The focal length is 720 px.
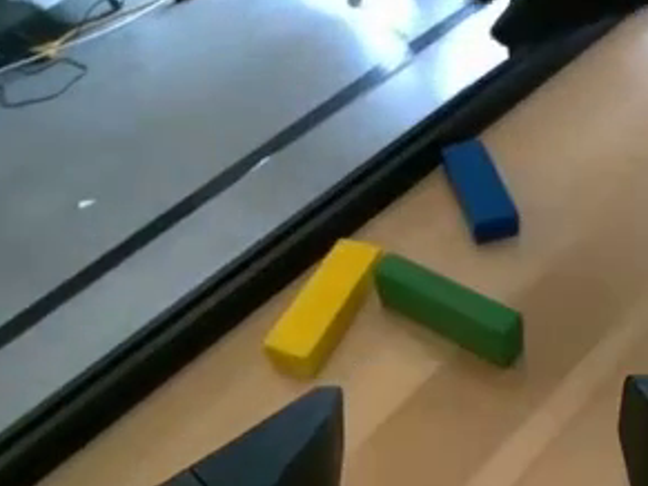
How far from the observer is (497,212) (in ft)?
1.210

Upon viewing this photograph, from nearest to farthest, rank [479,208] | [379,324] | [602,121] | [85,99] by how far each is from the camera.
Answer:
[379,324] → [479,208] → [602,121] → [85,99]

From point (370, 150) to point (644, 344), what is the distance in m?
1.717

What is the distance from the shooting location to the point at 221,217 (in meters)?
1.915

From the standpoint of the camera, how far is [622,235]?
0.356 meters

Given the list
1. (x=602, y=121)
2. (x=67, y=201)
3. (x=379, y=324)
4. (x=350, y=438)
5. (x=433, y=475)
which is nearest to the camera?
(x=433, y=475)

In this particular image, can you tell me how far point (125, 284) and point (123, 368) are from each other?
150.1cm

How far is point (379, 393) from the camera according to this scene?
0.319 metres

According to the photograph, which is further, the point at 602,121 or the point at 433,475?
the point at 602,121

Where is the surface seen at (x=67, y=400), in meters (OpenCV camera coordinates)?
(-0.116, 0.072, 0.337)

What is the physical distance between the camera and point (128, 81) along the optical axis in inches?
103.31

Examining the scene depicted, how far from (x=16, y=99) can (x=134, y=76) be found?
17.15 inches

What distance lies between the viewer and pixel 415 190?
0.418 metres

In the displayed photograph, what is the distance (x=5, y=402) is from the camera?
1.588 metres

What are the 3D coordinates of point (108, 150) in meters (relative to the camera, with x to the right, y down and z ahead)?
(-0.653, -0.279, 2.299)

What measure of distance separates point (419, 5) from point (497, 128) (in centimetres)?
232.6

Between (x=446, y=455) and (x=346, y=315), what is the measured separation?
8.8 centimetres

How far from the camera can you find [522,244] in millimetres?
366

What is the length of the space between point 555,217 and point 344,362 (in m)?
0.139

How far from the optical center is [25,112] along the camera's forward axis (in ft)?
8.527

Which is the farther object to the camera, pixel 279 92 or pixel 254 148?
pixel 279 92

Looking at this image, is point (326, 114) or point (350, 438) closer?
point (350, 438)

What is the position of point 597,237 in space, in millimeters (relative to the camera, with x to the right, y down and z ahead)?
(141, -3, 358)
